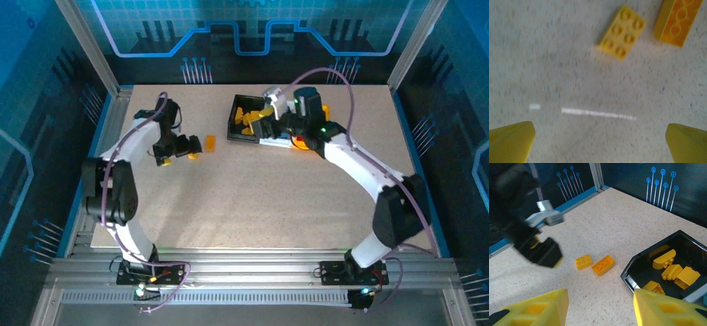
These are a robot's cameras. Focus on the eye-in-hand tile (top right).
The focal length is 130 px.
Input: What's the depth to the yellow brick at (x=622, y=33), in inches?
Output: Approx. 5.3 in.
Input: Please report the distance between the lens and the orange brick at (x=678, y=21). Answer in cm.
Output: Approx. 13.8 cm.
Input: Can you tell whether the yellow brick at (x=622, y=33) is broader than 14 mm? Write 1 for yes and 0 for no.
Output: 1
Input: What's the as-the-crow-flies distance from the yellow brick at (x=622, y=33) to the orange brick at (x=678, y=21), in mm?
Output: Approx. 62 mm.
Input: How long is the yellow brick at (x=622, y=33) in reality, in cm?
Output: Approx. 4.8 cm.
